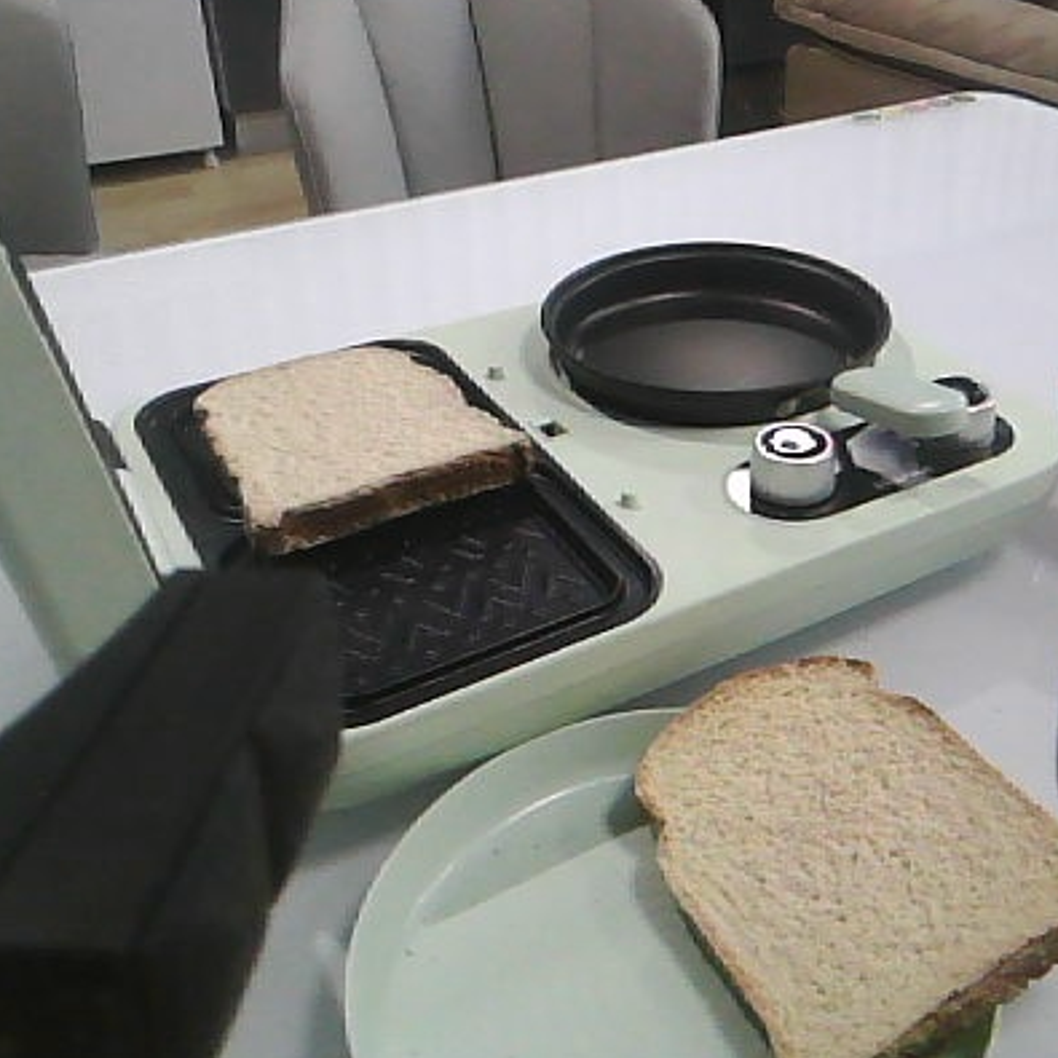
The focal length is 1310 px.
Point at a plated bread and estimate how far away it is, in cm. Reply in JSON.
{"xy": [877, 887], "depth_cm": 39.3}
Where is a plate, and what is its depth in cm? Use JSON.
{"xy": [520, 941], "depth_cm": 39.8}
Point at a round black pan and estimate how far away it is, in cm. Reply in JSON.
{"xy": [697, 336], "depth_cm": 64.4}
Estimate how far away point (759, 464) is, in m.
0.500
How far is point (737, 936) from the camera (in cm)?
38.7
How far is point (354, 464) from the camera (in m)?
0.495
